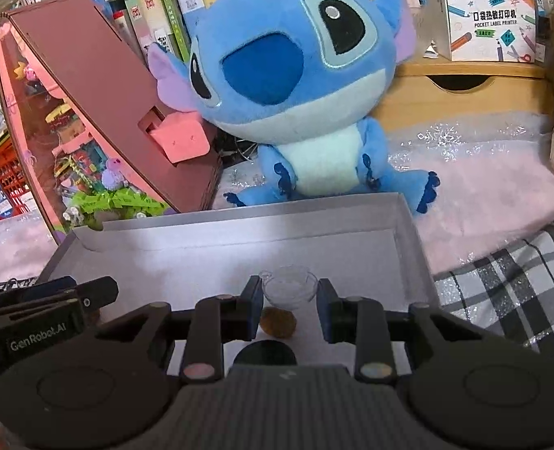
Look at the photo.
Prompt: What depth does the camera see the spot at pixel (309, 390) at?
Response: Approximately 5.2 centimeters.

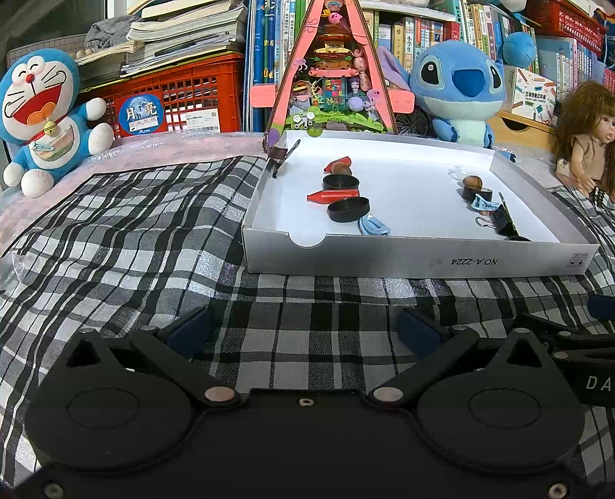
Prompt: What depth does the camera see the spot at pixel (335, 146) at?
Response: Approximately 34.4 centimeters.

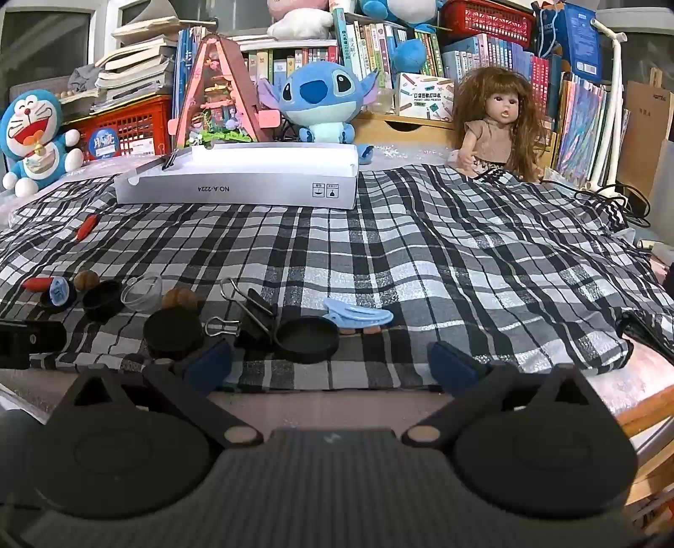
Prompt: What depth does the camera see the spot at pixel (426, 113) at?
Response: Approximately 57.8 centimeters.

